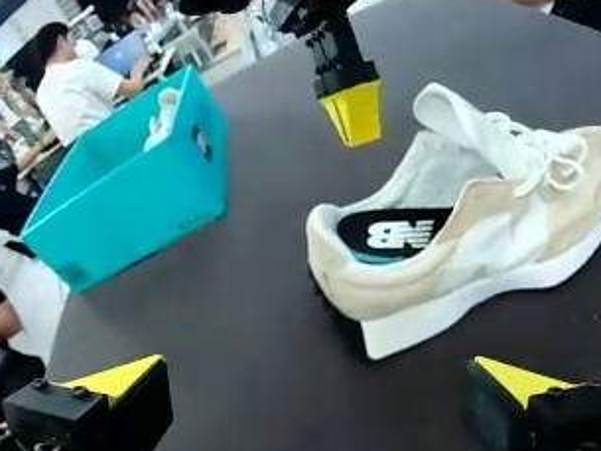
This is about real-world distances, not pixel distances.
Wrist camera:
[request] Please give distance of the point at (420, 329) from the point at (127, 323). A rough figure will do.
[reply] 38 centimeters
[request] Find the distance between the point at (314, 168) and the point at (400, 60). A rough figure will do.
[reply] 30 centimeters
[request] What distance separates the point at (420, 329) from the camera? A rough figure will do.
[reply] 29 centimeters
